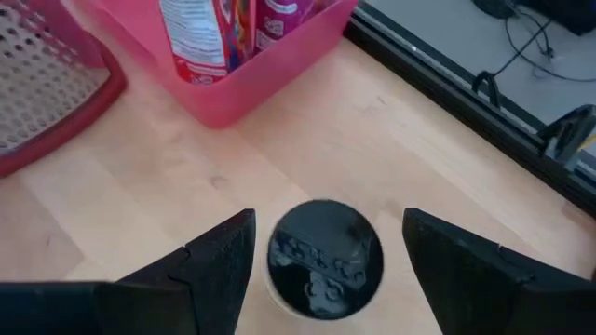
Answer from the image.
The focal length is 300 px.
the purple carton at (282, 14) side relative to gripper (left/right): Left.
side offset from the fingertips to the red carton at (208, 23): 6.4 cm to the left.
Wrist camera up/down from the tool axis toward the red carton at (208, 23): Up.
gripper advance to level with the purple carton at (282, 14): 15.6 cm.
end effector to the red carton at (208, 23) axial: 9.7 cm.
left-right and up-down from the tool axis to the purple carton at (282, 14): 2.3 cm to the left, 8.6 cm up.
